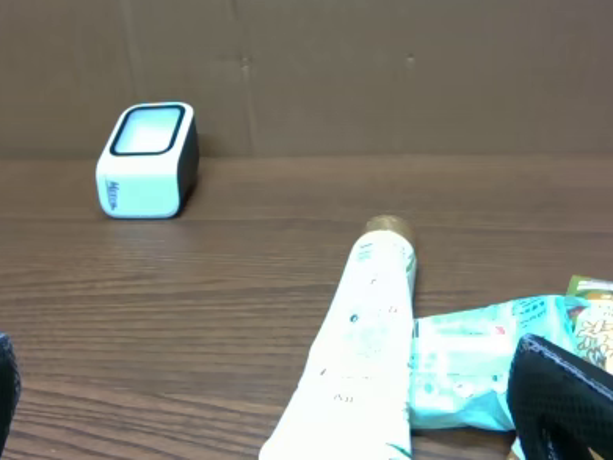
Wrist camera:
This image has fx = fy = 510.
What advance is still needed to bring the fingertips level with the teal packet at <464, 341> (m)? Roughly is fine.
approx. 0.16 m
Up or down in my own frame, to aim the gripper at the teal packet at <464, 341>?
down
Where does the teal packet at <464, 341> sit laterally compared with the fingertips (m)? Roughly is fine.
0.12 m right
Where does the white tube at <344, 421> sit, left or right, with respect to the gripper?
right
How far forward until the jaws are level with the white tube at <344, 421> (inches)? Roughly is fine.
approx. 4 in
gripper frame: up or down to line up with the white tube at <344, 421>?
down
